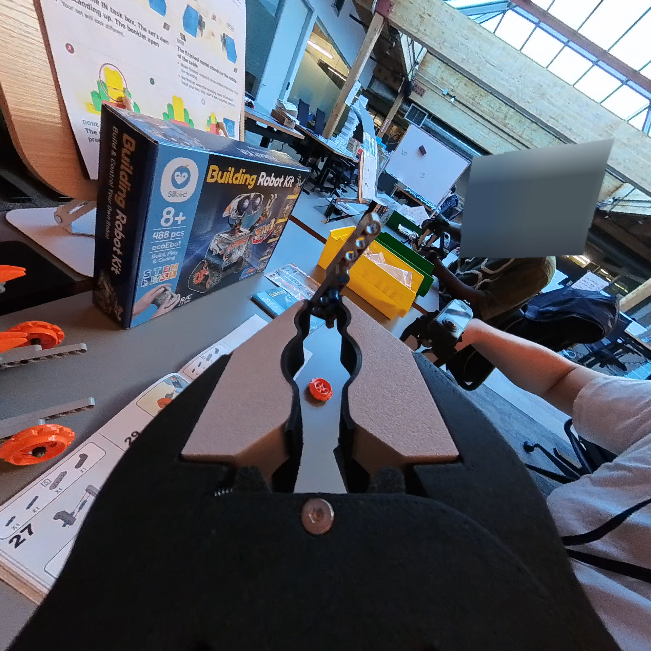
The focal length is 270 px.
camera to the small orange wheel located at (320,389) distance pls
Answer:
Depth: 41.4 cm.
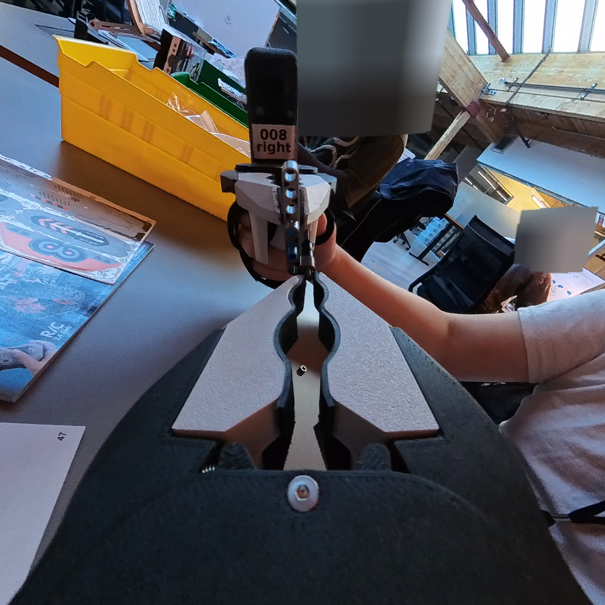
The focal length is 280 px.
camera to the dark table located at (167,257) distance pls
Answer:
Depth: 29.7 cm.
